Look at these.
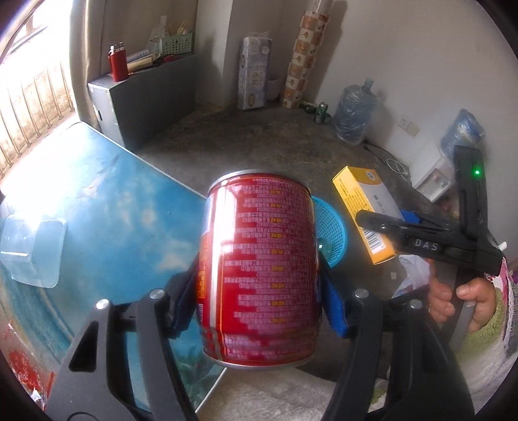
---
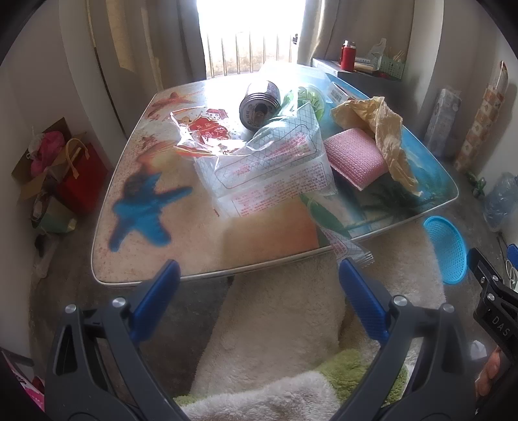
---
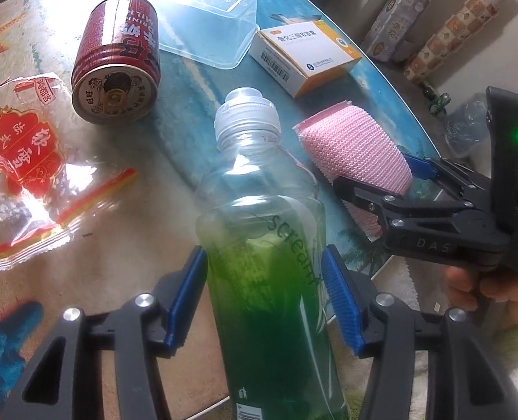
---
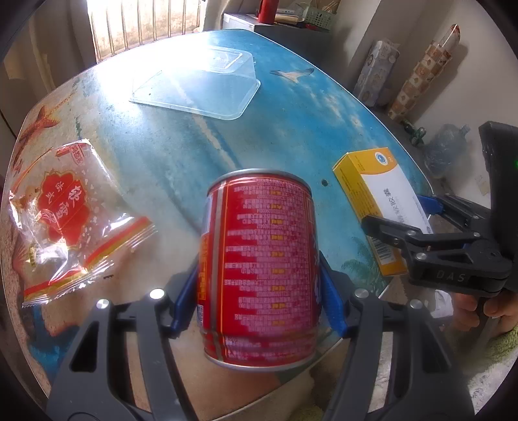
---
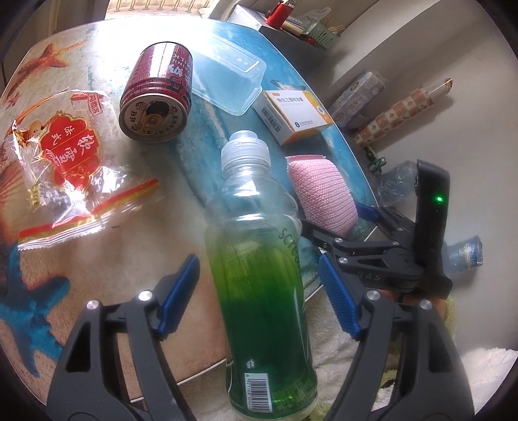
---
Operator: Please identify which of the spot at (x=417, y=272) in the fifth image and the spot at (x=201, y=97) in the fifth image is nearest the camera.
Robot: Pretty sure it's the spot at (x=417, y=272) in the fifth image.
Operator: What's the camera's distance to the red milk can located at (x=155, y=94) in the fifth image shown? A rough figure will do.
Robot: 11 cm, roughly.
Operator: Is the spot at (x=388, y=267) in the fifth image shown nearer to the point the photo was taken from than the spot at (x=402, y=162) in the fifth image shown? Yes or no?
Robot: yes
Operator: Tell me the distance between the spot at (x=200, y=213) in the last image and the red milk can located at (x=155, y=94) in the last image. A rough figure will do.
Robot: The distance is about 10 cm.
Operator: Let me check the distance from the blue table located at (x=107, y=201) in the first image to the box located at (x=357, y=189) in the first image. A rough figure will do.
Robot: They're about 32 cm apart.
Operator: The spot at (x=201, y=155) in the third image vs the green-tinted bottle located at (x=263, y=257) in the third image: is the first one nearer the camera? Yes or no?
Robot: no
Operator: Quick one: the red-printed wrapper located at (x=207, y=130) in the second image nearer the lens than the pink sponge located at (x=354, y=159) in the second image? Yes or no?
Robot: no
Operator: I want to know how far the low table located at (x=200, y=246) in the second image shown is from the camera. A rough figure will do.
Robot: The depth is 19 cm.
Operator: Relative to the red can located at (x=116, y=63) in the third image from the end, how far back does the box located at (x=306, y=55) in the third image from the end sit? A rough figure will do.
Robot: About 10 cm further away.
